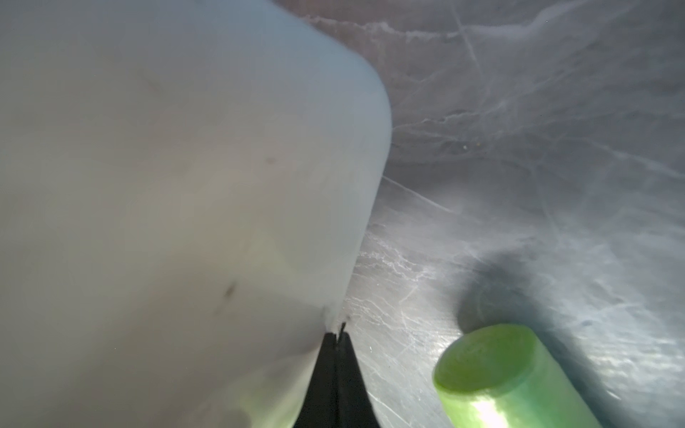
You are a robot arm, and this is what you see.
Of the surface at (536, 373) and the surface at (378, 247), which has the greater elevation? the surface at (536, 373)
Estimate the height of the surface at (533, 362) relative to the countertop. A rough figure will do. 30 mm
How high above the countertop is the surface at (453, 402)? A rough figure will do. 44 mm
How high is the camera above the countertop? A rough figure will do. 135 mm
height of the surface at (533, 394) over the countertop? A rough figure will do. 38 mm
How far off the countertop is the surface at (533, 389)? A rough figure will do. 37 mm
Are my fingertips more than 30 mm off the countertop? yes
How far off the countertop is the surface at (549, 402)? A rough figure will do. 34 mm
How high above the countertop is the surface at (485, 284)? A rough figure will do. 0 mm
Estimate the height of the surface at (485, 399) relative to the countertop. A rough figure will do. 43 mm
